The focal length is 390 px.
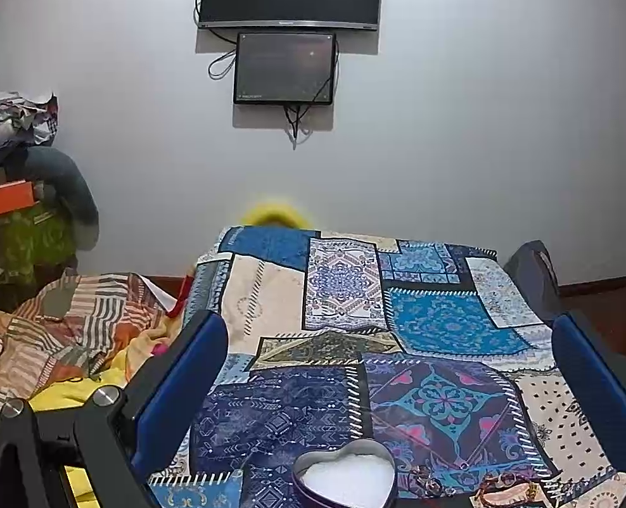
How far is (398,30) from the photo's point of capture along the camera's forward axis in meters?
1.380

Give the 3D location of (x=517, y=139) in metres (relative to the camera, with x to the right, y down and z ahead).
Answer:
(0.916, -0.512, 1.529)

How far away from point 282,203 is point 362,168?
36.7 cm

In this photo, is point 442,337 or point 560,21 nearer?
point 442,337

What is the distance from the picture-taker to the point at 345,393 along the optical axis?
46.3 cm

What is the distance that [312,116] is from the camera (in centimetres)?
151.1

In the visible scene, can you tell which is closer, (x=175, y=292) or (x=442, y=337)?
(x=442, y=337)

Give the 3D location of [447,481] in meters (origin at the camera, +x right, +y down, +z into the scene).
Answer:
(0.126, 0.246, 0.345)

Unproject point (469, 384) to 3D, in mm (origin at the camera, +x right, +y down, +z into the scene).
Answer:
(200, 180, 471)

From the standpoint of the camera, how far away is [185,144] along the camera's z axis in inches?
60.81

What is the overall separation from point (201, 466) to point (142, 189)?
146.8cm

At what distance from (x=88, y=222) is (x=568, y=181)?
2331 mm

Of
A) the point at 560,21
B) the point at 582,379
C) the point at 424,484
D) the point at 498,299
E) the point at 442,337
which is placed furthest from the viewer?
the point at 560,21

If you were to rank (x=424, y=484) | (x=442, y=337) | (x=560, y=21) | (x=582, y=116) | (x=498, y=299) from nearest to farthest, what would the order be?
(x=424, y=484) → (x=442, y=337) → (x=498, y=299) → (x=560, y=21) → (x=582, y=116)

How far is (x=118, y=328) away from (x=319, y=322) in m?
0.570

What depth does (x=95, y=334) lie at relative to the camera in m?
0.902

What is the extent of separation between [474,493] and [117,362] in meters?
0.638

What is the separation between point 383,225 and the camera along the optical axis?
5.483 ft

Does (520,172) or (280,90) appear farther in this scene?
(520,172)

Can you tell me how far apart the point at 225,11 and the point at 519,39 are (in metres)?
1.295

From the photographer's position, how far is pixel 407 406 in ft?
1.426

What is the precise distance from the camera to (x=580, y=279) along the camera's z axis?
1797mm

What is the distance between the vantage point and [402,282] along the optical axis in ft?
2.856
